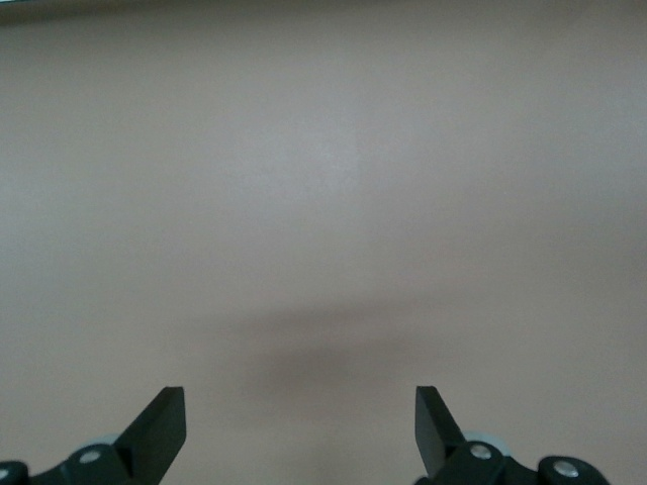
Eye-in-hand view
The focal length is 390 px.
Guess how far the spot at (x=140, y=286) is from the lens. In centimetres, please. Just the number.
64.0
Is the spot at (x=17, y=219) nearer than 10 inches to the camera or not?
No
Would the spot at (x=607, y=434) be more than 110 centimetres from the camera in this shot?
No
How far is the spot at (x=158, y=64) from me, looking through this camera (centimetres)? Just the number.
61.1
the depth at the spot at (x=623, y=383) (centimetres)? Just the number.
64.1
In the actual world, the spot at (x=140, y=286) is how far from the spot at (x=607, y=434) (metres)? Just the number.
0.811
